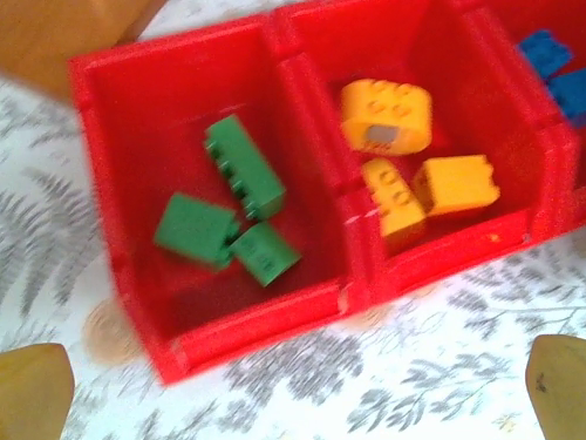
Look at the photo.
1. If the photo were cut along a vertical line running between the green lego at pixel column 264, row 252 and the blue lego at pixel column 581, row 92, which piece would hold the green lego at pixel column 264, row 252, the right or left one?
Left.
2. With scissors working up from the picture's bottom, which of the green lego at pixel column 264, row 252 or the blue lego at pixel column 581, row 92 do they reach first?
The green lego.
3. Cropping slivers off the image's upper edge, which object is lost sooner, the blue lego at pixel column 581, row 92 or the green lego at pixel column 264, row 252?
The blue lego.
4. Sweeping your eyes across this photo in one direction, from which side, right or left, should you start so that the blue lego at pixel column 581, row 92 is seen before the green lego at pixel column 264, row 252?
Right.
